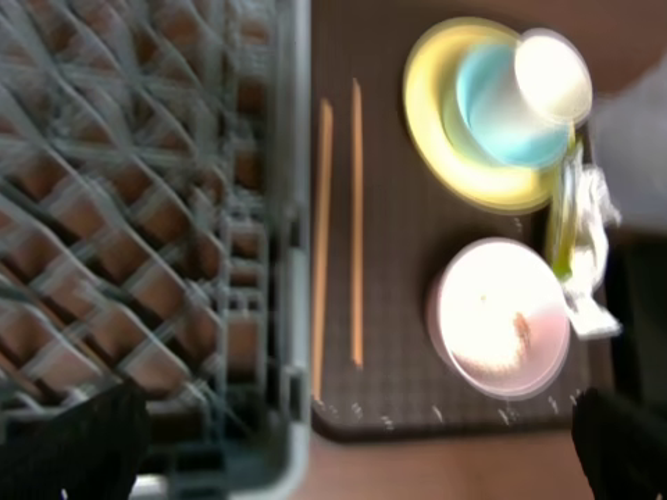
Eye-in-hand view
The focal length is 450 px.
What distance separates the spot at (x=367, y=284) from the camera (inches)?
Looks like 14.4 in.
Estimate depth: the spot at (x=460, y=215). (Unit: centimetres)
Somewhere near 40.3 cm.
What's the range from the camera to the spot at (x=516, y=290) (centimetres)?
38.2 cm, roughly.
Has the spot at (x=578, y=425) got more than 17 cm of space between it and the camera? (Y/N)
N
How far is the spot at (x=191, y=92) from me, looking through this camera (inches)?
The depth is 13.7 in.
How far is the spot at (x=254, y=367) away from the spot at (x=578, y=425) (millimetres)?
Around 263 mm, point to point.
